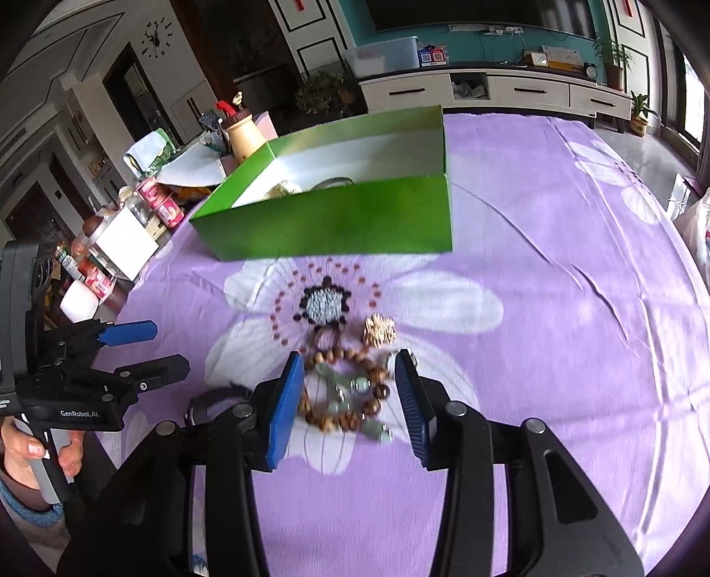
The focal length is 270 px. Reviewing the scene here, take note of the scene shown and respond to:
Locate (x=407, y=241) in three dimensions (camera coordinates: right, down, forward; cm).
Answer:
(4.7, -3.9, 22.1)

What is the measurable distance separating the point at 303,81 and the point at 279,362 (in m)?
2.336

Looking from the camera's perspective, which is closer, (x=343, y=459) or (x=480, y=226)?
(x=343, y=459)

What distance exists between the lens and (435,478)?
0.393 ft

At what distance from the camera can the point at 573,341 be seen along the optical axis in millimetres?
136

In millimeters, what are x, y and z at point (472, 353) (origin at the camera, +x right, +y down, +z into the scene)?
(78, 42, 160)

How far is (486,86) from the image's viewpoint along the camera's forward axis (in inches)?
49.17

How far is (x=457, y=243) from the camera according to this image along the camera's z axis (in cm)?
22.3

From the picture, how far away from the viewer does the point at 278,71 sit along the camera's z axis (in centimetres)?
272.2

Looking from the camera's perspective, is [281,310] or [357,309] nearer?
[357,309]

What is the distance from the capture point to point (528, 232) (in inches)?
8.09

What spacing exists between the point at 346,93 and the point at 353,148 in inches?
67.87

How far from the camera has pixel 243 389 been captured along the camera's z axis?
180 mm

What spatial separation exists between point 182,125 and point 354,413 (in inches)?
134.21

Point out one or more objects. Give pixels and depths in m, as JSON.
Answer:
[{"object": "green box", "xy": [337, 222], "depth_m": 0.223}, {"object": "small gold ornament", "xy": [380, 331], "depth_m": 0.183}]

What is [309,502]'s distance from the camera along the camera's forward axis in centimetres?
12.8

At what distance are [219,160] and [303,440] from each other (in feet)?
1.800

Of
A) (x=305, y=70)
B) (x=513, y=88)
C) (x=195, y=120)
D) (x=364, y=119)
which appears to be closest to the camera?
(x=364, y=119)
